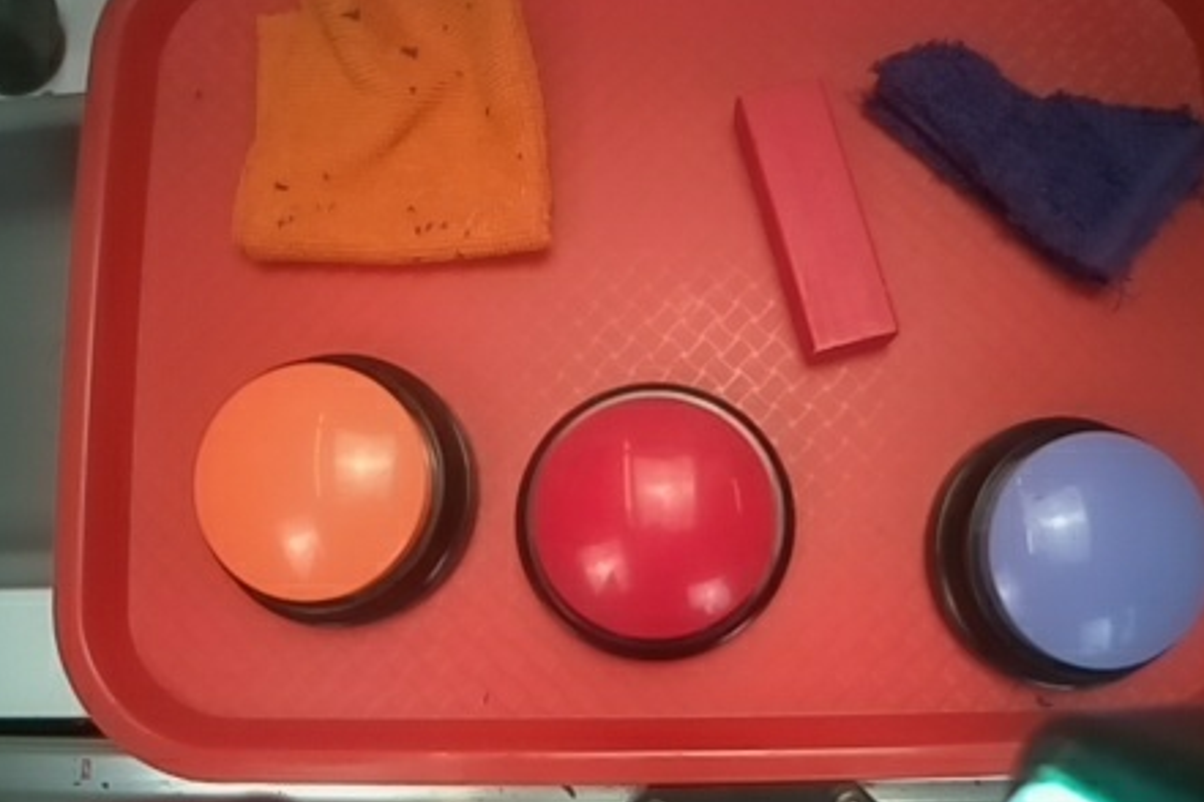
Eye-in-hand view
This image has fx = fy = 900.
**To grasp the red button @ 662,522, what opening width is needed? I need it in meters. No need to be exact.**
Measured across, the red button @ 662,522 comes to 0.08 meters.

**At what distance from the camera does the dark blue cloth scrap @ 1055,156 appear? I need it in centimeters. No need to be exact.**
The depth of the dark blue cloth scrap @ 1055,156 is 29 centimeters.

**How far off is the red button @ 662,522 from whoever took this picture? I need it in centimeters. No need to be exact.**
The red button @ 662,522 sits 26 centimeters from the camera.

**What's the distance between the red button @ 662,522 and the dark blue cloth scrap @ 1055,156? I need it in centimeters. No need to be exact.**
The red button @ 662,522 and the dark blue cloth scrap @ 1055,156 are 18 centimeters apart.

